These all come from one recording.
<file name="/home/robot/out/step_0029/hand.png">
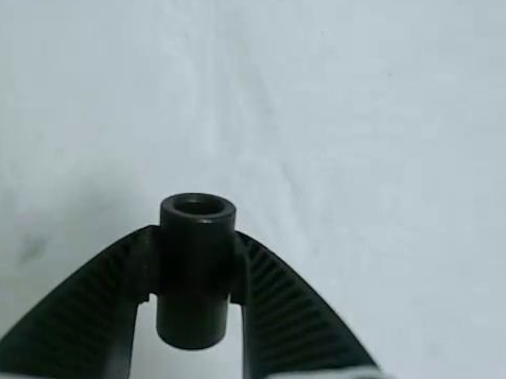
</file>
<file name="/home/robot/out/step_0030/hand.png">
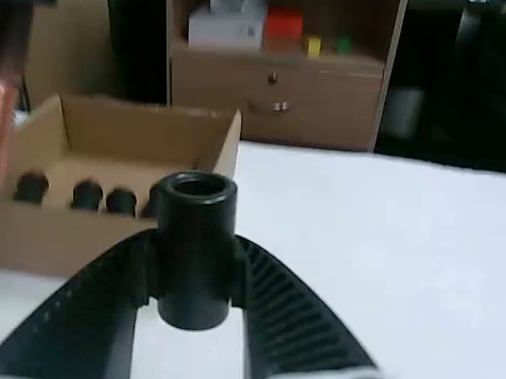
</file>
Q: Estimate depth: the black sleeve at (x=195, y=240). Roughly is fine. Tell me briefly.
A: About 12 centimetres from the camera.
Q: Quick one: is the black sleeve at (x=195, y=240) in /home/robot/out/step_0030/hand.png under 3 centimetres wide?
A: Yes
